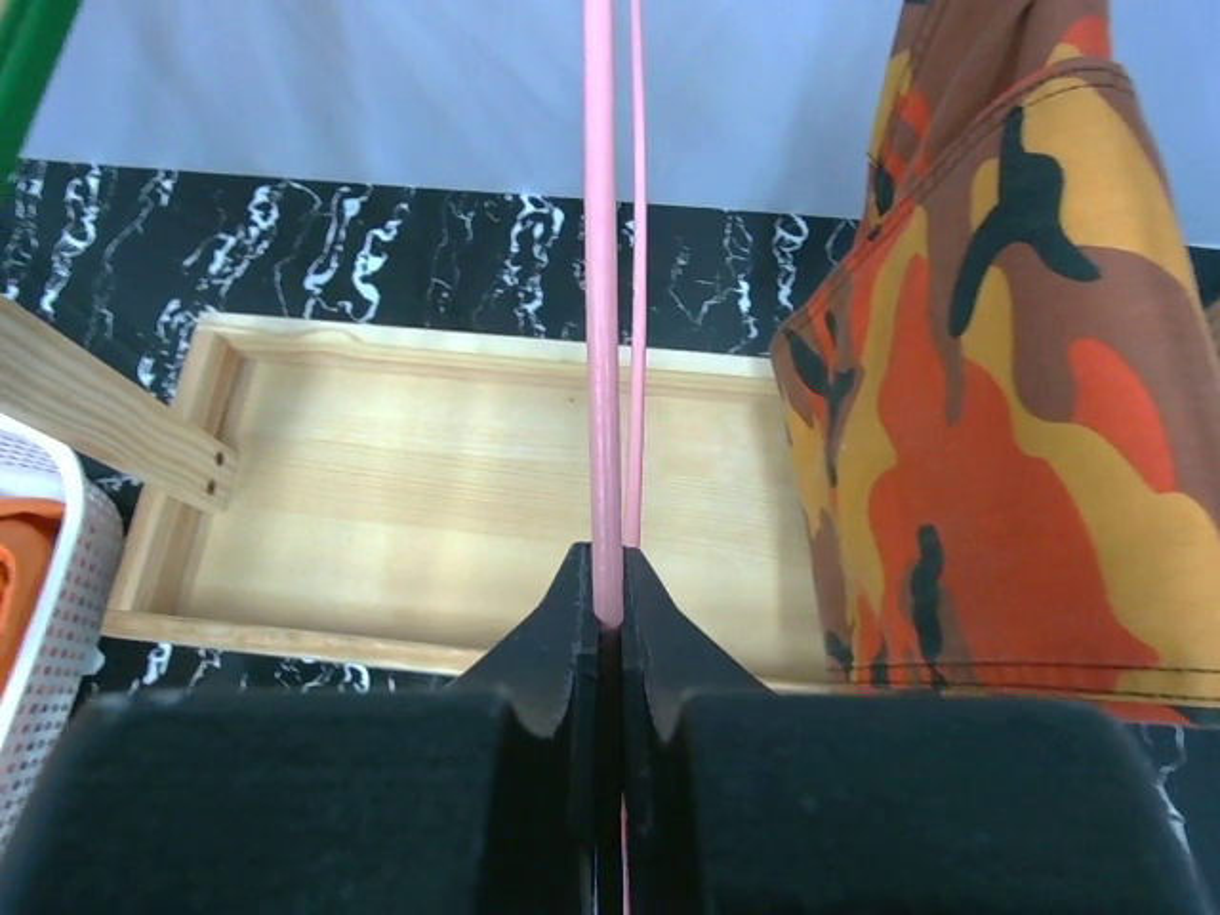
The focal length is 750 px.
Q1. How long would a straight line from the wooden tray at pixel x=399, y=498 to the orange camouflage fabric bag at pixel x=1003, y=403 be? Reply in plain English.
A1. The segment joining the wooden tray at pixel x=399, y=498 and the orange camouflage fabric bag at pixel x=1003, y=403 has a length of 426 millimeters.

